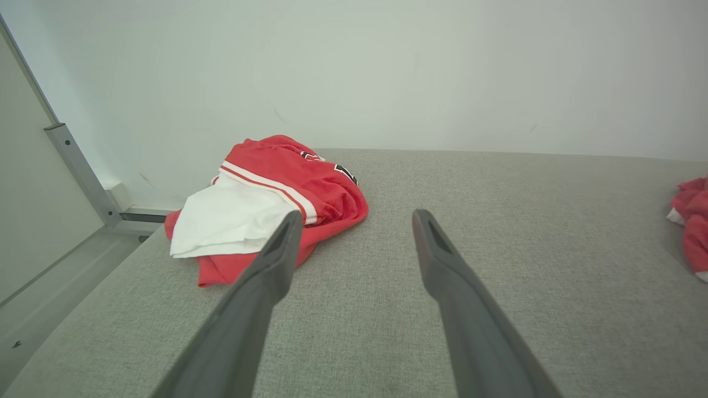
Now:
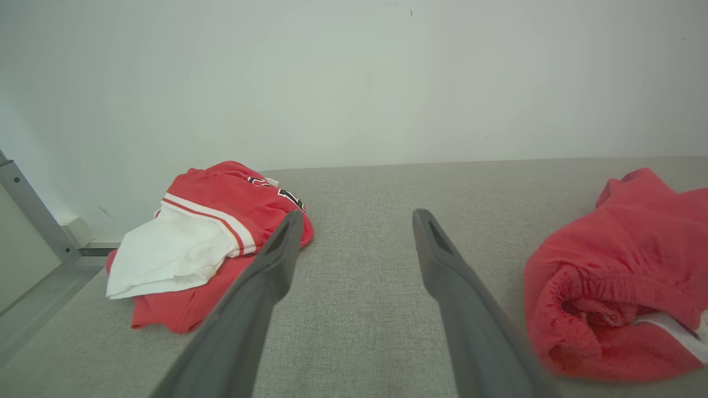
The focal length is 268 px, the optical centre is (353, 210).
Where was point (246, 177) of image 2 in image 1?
[299, 151]
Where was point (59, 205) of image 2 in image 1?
[103, 170]
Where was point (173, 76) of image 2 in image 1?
[221, 48]
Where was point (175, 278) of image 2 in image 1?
[244, 241]
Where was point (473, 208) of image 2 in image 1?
[530, 198]
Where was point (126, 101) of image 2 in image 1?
[173, 71]
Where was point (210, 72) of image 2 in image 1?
[258, 45]
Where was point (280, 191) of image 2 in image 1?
[336, 166]
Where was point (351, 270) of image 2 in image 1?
[408, 249]
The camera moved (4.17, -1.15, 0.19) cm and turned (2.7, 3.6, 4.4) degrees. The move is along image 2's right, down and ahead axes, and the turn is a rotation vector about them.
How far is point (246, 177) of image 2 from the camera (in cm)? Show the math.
Match in image 1: (299, 151)
Lens distortion: small
With the camera's turn undone = (299, 151) rotated by (-2.7, -3.6, -4.4) degrees = (278, 168)
Parallax in x = 278 - 246 = 32 px
Pixels from centre = 278 - 353 = -75 px
Depth = (focal length × move right - pixels from centre × move ahead) / parallax = (268 × 4.17 - (-75) × 0.19) / 32 = (1117.56 - (-14.25)) / 32 = 1131.81 / 32 = 35.4 cm
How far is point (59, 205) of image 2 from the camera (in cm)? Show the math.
Match in image 1: (103, 170)
Lens distortion: too large to triangulate
Depth by eye ≈ 74.3 cm
